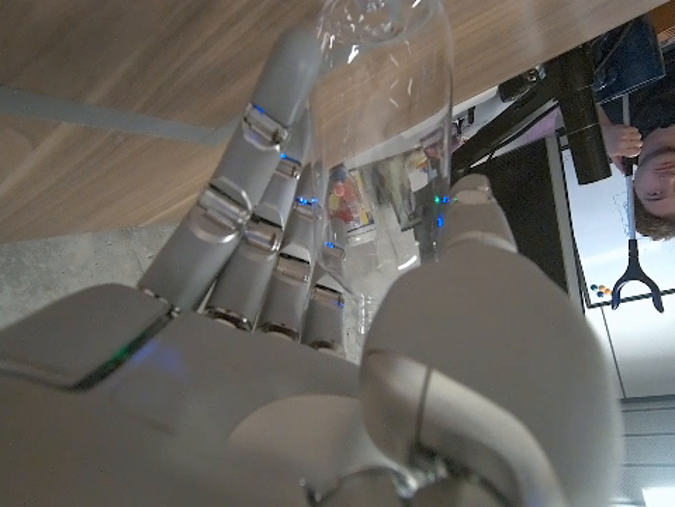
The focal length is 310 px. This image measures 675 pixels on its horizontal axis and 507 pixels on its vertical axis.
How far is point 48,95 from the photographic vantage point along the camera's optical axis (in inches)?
5.30

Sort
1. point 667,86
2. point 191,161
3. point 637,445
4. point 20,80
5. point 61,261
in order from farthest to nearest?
point 637,445
point 667,86
point 61,261
point 191,161
point 20,80

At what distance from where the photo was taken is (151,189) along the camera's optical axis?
0.29m

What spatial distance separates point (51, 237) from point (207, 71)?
0.28m

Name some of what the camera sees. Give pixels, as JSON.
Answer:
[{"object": "clear bottle", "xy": [383, 97]}]

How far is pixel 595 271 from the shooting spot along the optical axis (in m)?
1.59

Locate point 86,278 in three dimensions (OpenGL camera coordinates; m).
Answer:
(-0.275, -0.025, -0.339)

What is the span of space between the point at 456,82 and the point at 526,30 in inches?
2.60

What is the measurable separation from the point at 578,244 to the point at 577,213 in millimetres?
147

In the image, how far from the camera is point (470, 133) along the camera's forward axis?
0.69 m

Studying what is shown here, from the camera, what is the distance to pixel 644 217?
3.565 ft

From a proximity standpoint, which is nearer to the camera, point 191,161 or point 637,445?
point 191,161

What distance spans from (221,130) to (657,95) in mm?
1434

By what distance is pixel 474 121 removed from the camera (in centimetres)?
67.3

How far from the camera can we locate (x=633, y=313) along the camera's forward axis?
176.2 centimetres

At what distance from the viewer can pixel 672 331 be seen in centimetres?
170.4

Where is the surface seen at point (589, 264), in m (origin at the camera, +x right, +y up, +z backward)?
(1.290, -0.052, -1.599)

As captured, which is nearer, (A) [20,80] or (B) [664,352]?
(A) [20,80]
